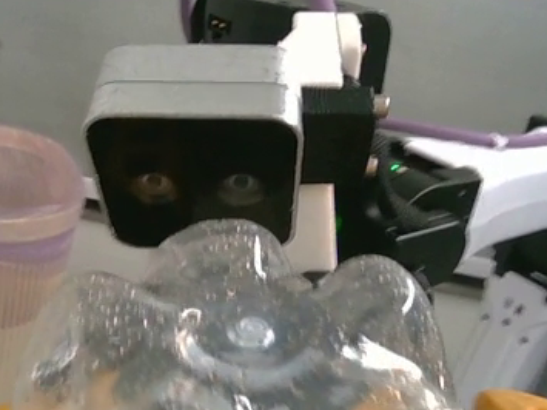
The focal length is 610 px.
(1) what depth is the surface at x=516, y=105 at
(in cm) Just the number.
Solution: 80.8
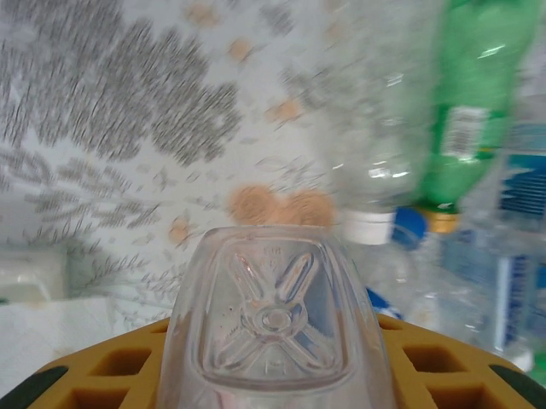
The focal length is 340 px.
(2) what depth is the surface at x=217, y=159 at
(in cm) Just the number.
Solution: 21.3
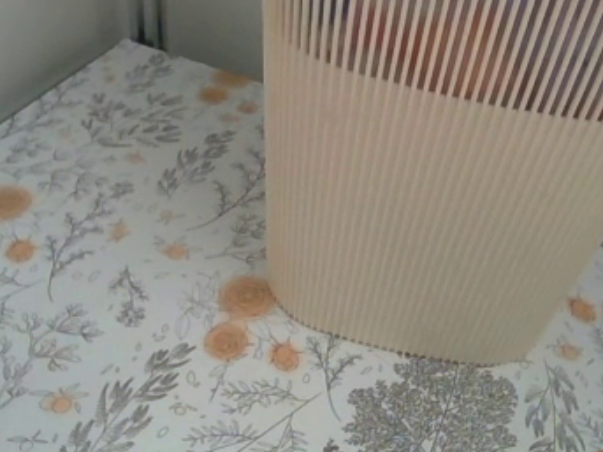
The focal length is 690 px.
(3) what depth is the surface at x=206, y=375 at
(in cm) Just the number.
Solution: 42.3
